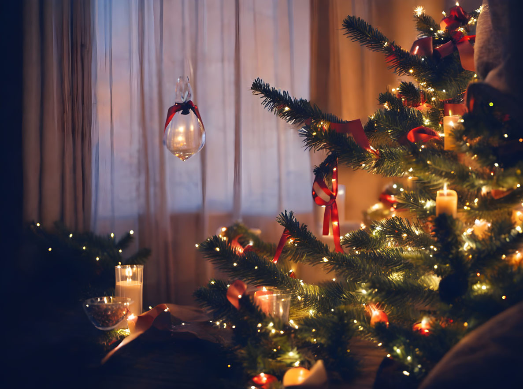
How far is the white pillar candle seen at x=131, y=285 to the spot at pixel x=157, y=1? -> I get 1.08 metres.
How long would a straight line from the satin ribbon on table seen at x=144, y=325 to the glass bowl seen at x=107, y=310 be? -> Around 0.09 metres, point to point.
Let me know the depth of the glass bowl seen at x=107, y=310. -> 1.15 metres, roughly.
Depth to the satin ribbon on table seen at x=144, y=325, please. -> 1.19 metres.
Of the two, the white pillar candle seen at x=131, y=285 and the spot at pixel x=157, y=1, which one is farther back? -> The spot at pixel x=157, y=1 is the farther one.
